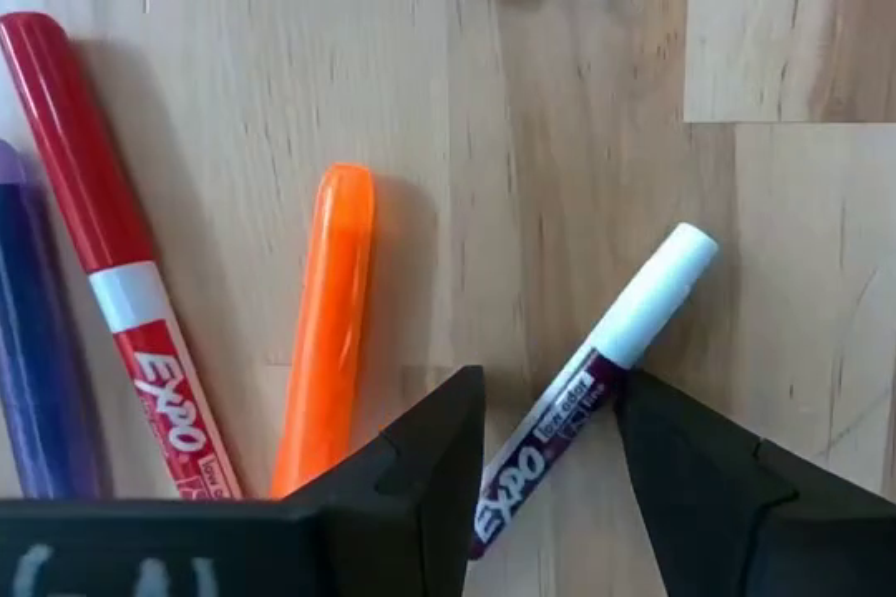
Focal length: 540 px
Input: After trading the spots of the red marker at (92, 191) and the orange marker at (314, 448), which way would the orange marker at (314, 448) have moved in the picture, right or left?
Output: left
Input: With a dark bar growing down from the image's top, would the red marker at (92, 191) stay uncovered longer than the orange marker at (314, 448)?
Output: no
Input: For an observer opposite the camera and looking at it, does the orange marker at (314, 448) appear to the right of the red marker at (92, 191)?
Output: no
